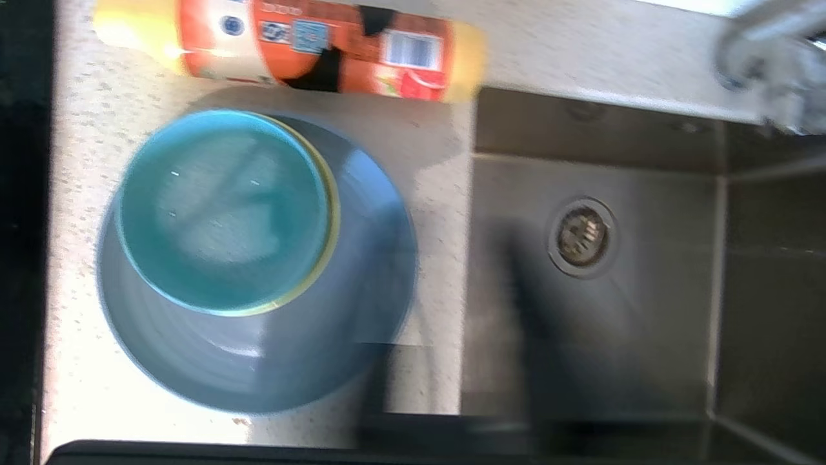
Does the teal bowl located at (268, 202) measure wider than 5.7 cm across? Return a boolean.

true

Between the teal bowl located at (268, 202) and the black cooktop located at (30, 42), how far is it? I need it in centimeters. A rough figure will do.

about 18 cm

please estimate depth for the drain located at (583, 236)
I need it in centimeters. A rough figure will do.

about 62 cm

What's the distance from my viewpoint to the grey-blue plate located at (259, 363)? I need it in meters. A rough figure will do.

about 0.30 m

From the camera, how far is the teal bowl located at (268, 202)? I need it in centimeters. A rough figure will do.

about 26 cm

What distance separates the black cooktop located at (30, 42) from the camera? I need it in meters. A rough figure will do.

about 0.26 m

